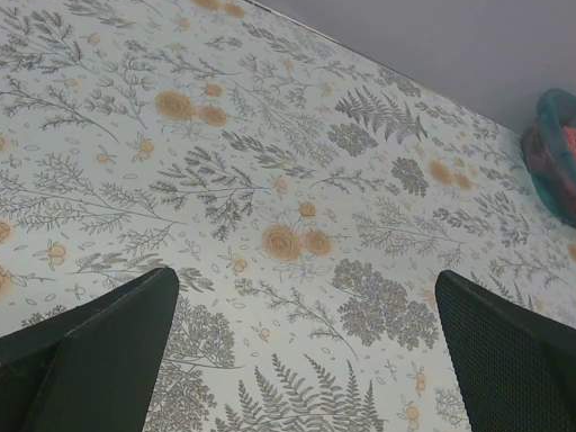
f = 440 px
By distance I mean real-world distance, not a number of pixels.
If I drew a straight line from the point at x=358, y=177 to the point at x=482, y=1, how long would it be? 346 millimeters
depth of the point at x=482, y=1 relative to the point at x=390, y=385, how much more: 234 millimeters
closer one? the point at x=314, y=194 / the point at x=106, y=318 The point at x=106, y=318
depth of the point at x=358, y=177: 526 millimeters
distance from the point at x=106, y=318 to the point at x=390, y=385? 351 millimeters
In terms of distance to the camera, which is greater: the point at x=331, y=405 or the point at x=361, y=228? The point at x=361, y=228
